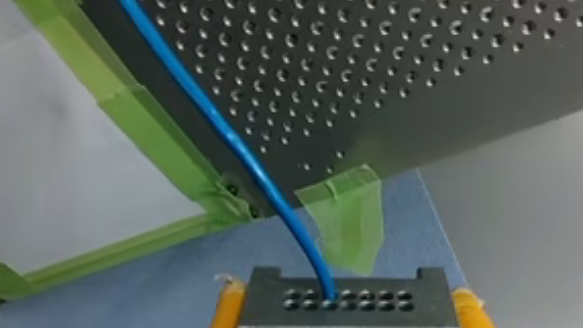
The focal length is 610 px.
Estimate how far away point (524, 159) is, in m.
0.590
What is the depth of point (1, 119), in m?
0.489
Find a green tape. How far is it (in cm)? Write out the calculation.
Location: (343, 200)
Endpoints: (334, 177), (372, 265)
Size in the image = √((372 - 334)² + (265 - 177)²) = 96 px
Real size ≈ 7.9 cm
Distance from the camera = focal length × real size / size in the image = 610 × 7.9 / 96 = 50.2 cm
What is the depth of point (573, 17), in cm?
38.3
